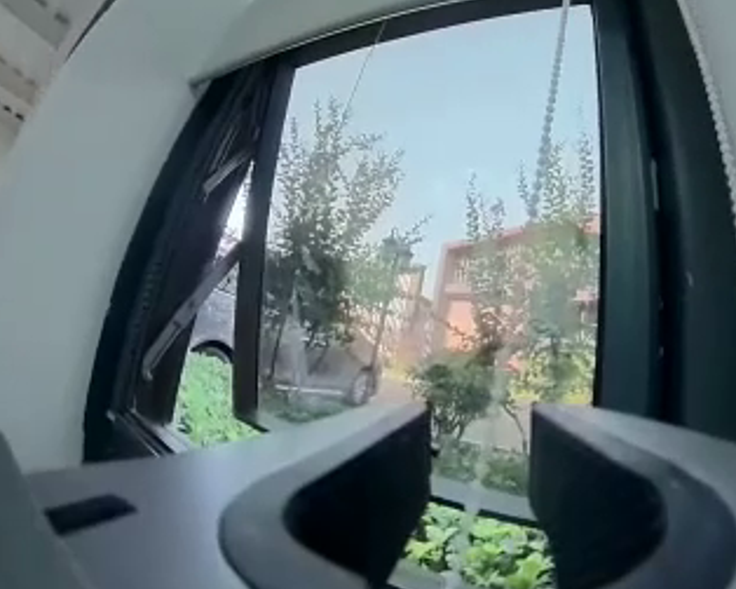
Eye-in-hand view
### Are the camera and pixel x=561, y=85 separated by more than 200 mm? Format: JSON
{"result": true}

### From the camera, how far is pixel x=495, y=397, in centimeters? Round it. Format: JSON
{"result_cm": 45}

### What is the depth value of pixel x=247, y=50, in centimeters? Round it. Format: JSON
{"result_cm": 55}

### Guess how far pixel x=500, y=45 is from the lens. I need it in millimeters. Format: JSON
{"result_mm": 448}

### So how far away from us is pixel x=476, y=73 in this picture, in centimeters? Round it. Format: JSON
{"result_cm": 47}

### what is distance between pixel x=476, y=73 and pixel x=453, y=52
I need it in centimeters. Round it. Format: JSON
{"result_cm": 7}

